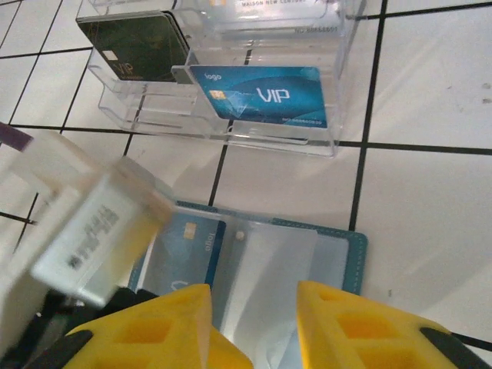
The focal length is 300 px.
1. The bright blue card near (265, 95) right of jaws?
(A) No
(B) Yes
B
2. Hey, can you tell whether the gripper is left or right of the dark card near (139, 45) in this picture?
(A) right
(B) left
A
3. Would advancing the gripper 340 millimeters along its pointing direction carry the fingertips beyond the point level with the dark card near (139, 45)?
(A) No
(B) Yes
B
